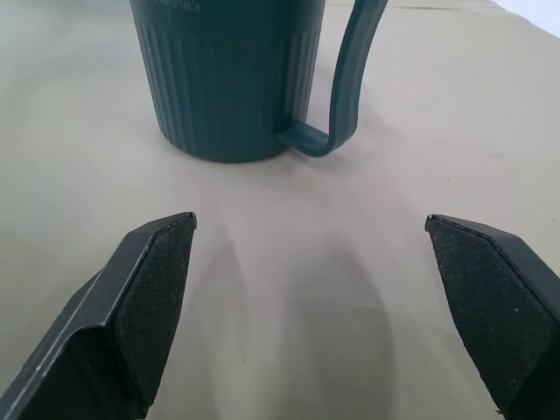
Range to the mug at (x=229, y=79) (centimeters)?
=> Approximately 13 centimeters
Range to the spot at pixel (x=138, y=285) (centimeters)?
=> Approximately 6 centimeters
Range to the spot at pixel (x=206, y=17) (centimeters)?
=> Approximately 11 centimeters
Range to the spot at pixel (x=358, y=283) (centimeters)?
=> Approximately 12 centimeters
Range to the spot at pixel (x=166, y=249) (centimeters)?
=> Approximately 8 centimeters
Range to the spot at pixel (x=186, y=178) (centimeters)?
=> Approximately 15 centimeters
